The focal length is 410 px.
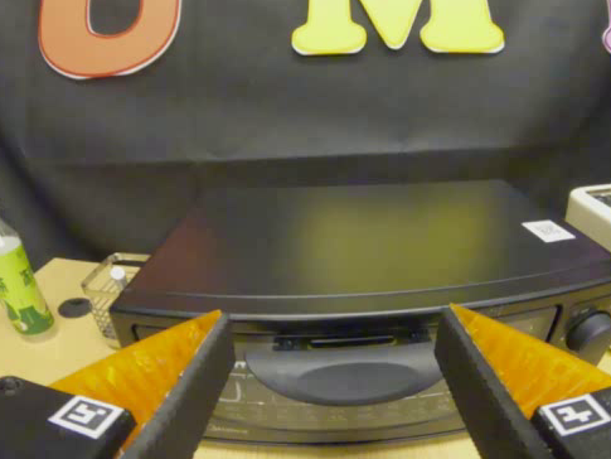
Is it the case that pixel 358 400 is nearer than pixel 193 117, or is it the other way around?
pixel 358 400

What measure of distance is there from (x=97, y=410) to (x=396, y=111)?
59.0cm

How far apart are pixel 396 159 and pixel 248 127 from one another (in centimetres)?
22.7

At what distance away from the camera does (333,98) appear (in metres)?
0.58

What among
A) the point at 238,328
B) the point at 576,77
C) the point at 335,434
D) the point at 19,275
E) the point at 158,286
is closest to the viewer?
the point at 238,328

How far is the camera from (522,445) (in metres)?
0.07

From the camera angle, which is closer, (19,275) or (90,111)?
(19,275)

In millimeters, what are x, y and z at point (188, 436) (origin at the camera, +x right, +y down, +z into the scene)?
(-33, 68, 98)

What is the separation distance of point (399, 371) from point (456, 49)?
1.863 ft

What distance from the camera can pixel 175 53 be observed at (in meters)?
0.55

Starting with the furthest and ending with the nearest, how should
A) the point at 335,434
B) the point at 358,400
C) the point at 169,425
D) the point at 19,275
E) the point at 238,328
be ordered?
1. the point at 19,275
2. the point at 335,434
3. the point at 238,328
4. the point at 358,400
5. the point at 169,425

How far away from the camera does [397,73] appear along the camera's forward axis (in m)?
0.57

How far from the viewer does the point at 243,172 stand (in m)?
0.61

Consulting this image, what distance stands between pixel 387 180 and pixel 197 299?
44.7cm

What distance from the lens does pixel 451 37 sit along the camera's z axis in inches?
21.54

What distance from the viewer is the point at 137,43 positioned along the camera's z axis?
0.54 metres

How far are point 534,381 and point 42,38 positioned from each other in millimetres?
783

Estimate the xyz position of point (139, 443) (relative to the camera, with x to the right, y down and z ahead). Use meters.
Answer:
(-0.037, 0.056, 0.075)

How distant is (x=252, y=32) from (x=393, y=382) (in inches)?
22.39

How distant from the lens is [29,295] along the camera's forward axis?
15.67 inches

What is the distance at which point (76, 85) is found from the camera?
557mm

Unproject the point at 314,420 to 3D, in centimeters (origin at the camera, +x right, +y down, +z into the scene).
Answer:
(0.3, 15.9, 26.8)
